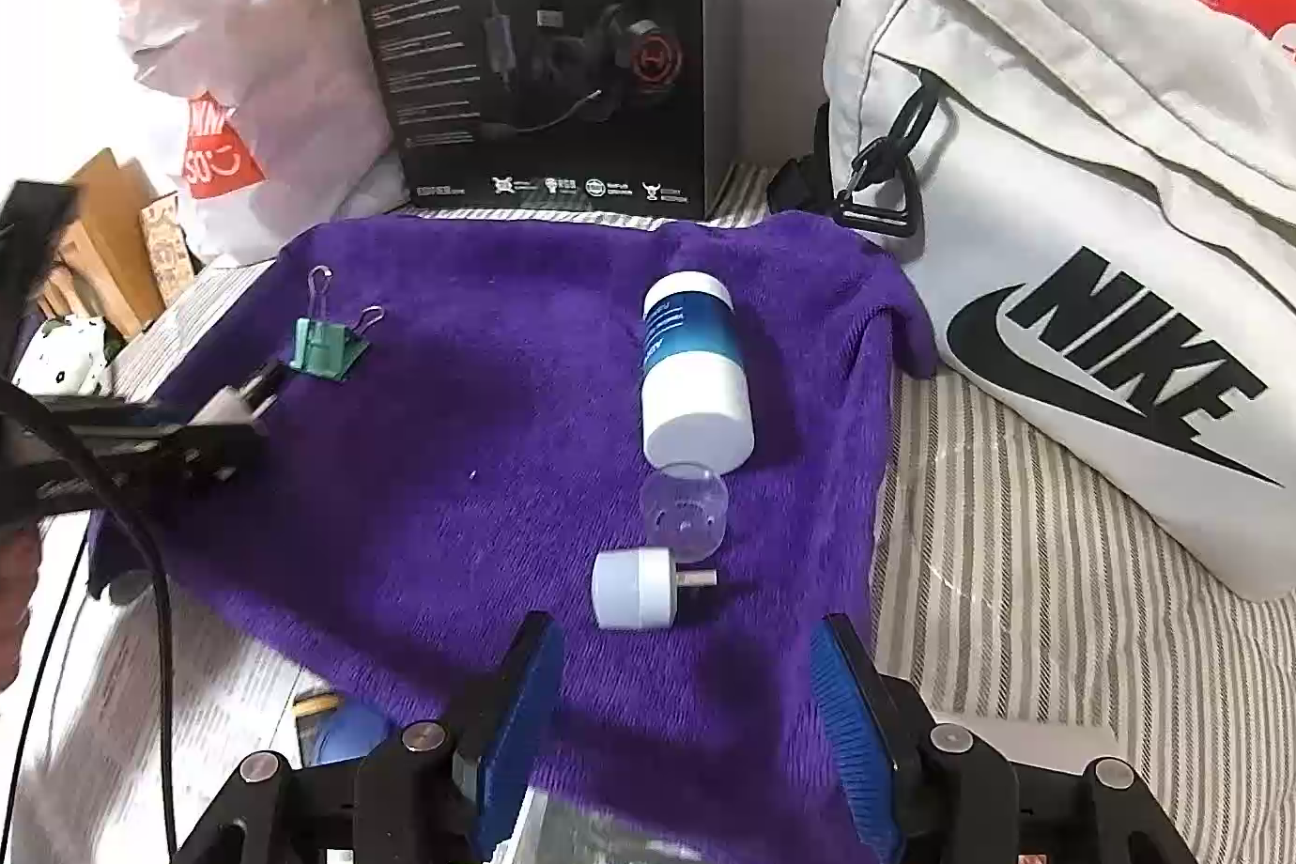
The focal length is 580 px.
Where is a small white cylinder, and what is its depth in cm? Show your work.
Location: (699, 418)
Edge pixels: (644, 375), (743, 371)
Size in pixels = sqrt((743 - 644)^2 + (375 - 371)^2) = 99 px
Real size: about 3.3 cm
Depth = focal length * real size / size in pixels = 580 * 3.3 / 99 = 19.3 cm
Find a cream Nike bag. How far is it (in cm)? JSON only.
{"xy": [1085, 133], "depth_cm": 13.7}
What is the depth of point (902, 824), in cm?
6.3
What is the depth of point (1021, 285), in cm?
17.0
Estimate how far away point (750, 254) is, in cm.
22.9
